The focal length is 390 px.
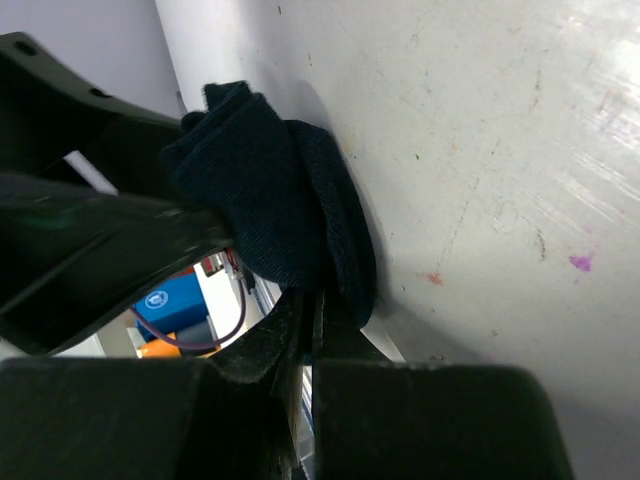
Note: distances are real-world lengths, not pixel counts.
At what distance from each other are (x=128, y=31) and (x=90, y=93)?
502 millimetres

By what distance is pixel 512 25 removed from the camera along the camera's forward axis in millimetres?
54

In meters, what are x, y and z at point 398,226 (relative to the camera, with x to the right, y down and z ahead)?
(0.019, -0.003, 0.105)

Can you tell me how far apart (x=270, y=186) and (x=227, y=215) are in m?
0.017

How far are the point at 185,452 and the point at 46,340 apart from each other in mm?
137

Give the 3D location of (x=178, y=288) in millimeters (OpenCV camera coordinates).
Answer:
(-884, 299, 2318)

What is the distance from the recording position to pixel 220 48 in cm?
23.7

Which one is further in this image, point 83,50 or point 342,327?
point 83,50

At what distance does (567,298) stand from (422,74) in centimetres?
4.8

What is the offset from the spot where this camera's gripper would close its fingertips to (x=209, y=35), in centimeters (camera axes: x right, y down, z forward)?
(-7.3, -15.2, 10.8)

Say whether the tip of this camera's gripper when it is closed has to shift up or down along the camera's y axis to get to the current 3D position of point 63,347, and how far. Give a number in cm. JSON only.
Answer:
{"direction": "down", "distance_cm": 2.0}

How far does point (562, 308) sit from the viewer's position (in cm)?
6.3

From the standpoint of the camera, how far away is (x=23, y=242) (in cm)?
12.6

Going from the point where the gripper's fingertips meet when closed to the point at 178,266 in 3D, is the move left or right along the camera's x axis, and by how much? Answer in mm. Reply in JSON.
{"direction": "left", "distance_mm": 44}

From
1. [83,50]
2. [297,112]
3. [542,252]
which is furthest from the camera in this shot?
[83,50]

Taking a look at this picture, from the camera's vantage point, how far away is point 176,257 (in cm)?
12.8

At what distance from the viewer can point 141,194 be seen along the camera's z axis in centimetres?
18.7

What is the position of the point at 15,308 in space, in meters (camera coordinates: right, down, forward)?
(-0.105, 0.024, 0.130)

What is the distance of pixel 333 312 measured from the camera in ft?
0.348

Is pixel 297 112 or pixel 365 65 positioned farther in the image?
pixel 297 112

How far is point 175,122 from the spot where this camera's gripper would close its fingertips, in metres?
0.094

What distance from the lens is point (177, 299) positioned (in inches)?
89.74

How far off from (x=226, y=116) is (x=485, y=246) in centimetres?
8.5

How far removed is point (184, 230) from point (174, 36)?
1.388 feet

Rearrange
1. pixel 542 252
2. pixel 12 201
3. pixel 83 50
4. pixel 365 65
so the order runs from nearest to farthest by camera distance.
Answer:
pixel 542 252 → pixel 365 65 → pixel 12 201 → pixel 83 50

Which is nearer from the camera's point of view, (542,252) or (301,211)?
(542,252)

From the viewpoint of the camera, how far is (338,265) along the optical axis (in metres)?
0.122
